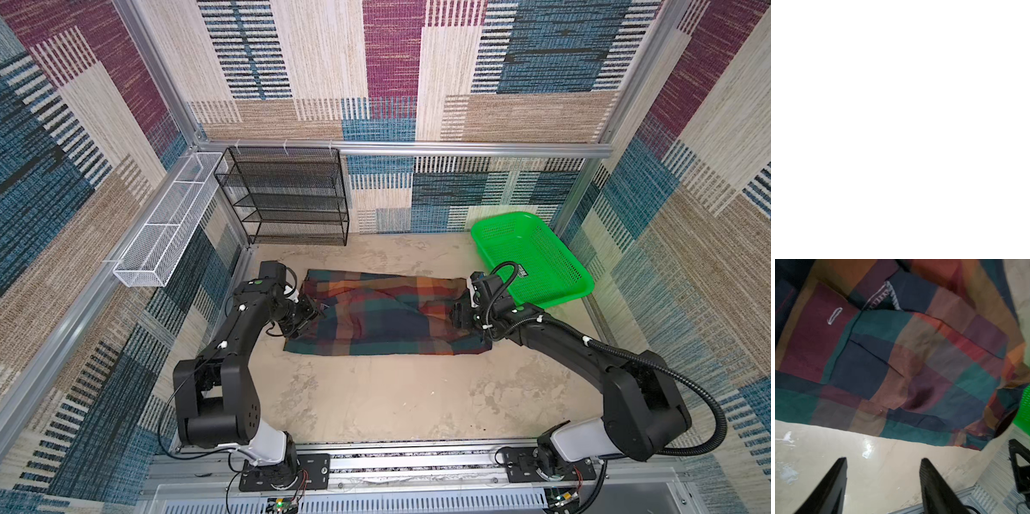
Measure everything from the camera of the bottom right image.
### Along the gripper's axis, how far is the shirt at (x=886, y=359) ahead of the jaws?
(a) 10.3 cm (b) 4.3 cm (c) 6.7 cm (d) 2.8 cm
a

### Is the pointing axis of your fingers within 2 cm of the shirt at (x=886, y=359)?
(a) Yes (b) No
b

